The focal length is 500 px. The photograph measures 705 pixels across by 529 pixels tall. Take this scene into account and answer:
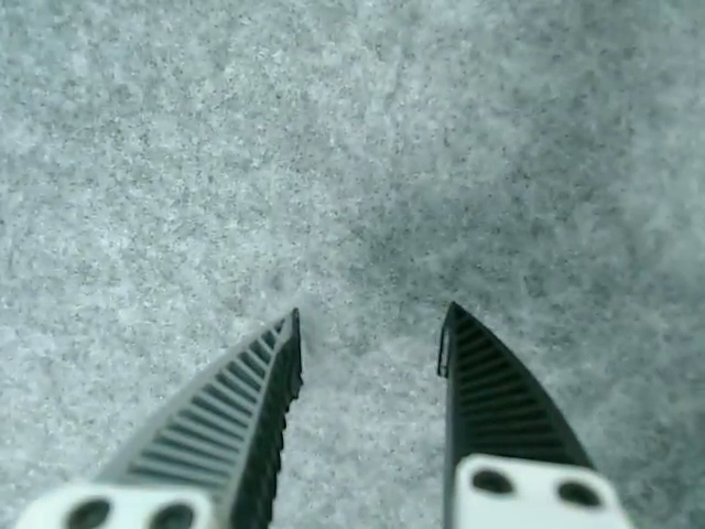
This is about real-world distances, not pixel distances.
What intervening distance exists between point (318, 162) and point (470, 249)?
55mm

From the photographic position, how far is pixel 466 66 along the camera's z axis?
14.6cm

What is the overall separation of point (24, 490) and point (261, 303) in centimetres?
11.1

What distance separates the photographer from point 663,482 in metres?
0.170

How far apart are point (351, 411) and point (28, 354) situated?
11.1 cm

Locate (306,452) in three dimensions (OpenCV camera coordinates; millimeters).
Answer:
(-15, 64, 172)

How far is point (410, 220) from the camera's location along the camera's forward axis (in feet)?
0.514

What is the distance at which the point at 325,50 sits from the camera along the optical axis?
5.76 inches

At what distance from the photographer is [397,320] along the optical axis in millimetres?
163

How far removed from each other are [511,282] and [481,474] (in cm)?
9.1

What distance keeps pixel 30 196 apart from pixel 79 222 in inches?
0.68

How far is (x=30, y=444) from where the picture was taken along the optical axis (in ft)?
0.572

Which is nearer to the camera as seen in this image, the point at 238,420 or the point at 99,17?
the point at 238,420

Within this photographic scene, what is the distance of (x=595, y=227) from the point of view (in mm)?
154

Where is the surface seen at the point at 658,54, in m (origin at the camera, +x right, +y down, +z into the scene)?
(0.089, -0.062, 0.145)

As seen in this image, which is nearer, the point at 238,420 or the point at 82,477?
the point at 238,420

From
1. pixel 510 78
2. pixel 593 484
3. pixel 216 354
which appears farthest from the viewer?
pixel 216 354

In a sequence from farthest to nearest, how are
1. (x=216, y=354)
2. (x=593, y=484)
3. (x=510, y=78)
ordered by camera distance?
1. (x=216, y=354)
2. (x=510, y=78)
3. (x=593, y=484)

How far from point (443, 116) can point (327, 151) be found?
3.6 centimetres

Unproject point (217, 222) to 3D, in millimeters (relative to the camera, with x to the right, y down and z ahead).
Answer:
(-43, -14, 160)

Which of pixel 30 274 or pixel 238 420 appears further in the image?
pixel 30 274

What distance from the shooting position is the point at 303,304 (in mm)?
163

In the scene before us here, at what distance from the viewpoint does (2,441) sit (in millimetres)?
175
